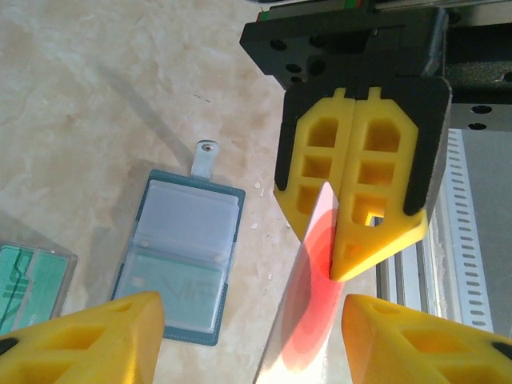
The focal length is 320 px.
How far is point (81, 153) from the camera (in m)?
0.330
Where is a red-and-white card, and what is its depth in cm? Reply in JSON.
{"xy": [310, 319], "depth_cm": 9.9}
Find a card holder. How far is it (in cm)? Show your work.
Position in the image: (180, 256)
Edge pixels: (133, 229), (233, 248)
Size in pixels = sqrt((233 - 133)^2 + (248 - 229)^2) = 102 px
Actual size ≈ 10.1 cm
Depth = focal length * actual size / size in pixels = 320 * 10.1 / 102 = 31.7 cm
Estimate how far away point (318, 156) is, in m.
0.108
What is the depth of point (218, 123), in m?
0.374
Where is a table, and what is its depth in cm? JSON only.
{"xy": [95, 97], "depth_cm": 35.4}
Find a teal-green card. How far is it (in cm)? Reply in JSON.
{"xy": [28, 280], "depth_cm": 25.4}
